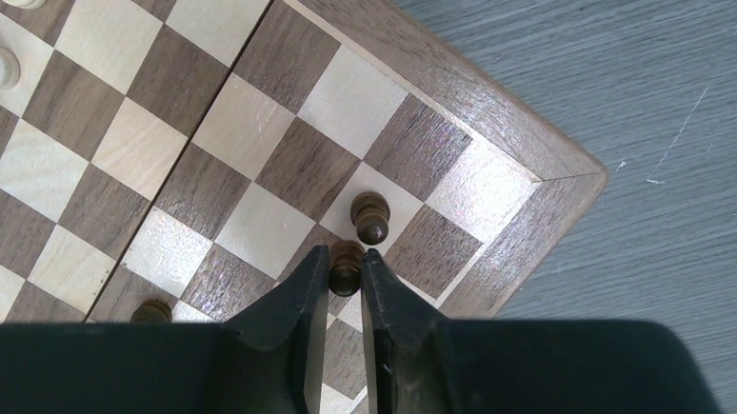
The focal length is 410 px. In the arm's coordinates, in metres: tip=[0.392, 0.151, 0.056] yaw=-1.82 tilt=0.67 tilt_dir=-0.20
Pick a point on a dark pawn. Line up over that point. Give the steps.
Dark pawn: at (345, 271)
Where the gripper would land: (342, 256)
Gap right in the image ≈ 0.002 m
Gap up in the image ≈ -0.003 m
Image right, in the arm's axes = (cos(yaw), sin(yaw)) = (cos(-1.82), sin(-1.82)) = (-0.247, -0.969)
Image up, in the arm's axes = (-sin(yaw), cos(yaw)) = (0.969, -0.247)
Move = gap right × image right + gap up × image up = 0.002 × (-0.247, -0.969) + (-0.003) × (0.969, -0.247) = (-0.003, -0.001) m
Goal = tip + move = (0.392, 0.151) + (-0.003, -0.001) = (0.389, 0.150) m
Length of the move = √((-0.003)² + (-0.001)²) = 0.003 m
Lined up before moving (within 0.02 m)? 0.003 < 0.02, so yes
